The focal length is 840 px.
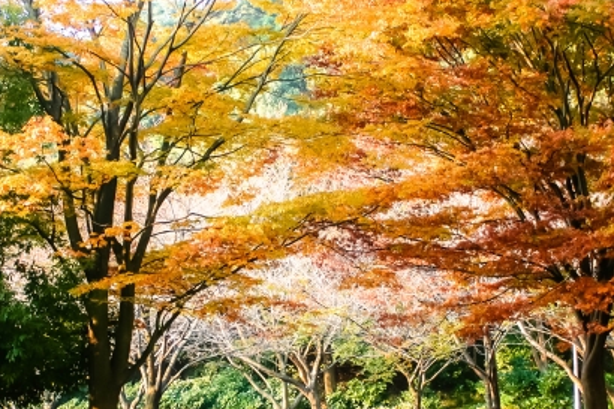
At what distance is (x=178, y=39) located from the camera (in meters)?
12.6

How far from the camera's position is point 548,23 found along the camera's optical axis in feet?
38.3

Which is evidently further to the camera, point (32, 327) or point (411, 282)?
point (411, 282)

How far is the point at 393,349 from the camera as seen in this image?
20535 mm

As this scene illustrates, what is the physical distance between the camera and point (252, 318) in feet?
65.8

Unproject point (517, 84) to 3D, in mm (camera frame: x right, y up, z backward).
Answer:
(3288, 1872, -13039)

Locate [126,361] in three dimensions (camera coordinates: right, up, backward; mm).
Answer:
(-2774, -2418, -12852)

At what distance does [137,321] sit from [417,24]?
705 cm

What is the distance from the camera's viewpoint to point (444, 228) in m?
13.2

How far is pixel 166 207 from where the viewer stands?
21.8 m

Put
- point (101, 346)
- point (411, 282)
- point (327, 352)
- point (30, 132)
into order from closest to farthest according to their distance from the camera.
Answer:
point (30, 132) → point (101, 346) → point (411, 282) → point (327, 352)

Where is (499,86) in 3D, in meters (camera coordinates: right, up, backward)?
(3.03, 1.86, -13.14)

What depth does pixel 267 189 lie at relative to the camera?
22.3 metres

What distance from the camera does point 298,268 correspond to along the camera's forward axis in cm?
2002

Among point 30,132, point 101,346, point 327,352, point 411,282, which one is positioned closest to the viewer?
point 30,132

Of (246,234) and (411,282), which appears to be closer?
(246,234)

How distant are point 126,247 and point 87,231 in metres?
1.52

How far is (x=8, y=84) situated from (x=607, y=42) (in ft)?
29.9

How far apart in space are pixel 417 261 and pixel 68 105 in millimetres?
6070

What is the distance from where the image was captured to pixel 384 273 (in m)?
13.6

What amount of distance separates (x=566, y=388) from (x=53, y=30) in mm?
18393

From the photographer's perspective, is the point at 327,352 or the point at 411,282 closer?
the point at 411,282

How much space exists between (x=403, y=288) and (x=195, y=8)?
334 inches
